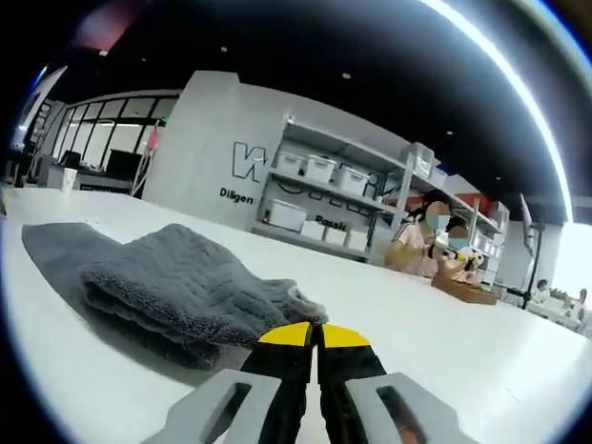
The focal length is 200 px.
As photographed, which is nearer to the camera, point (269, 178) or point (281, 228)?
point (281, 228)

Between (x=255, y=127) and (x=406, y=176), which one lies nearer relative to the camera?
(x=406, y=176)

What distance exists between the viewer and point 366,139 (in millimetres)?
2672

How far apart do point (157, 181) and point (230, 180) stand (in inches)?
42.80

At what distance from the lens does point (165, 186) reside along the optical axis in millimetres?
2327

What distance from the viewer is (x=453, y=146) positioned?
7.841ft

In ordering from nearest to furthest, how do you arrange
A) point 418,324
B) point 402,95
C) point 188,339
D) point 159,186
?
1. point 188,339
2. point 418,324
3. point 402,95
4. point 159,186

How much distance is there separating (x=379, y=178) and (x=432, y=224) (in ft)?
5.955

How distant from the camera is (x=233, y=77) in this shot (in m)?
2.339

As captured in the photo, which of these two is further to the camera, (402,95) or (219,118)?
(219,118)

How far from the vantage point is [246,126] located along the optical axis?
2.482 m

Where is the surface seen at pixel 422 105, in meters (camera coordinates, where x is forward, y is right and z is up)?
(1.965, 1.646, 1.596)

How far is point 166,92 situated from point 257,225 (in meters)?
3.356

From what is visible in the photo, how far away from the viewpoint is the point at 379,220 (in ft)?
8.928

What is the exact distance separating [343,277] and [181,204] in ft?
8.365

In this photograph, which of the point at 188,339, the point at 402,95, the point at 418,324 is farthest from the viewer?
the point at 402,95

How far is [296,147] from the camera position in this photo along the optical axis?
254.5cm

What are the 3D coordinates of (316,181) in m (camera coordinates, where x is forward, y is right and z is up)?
(1.968, 0.196, 0.402)

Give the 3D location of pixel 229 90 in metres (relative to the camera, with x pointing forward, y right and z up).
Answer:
(2.358, -0.993, 1.917)

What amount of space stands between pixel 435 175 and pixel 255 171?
243.8cm

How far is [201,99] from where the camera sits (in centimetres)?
228.5

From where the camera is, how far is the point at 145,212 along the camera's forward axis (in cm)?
56.9

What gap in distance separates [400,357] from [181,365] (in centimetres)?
23.4
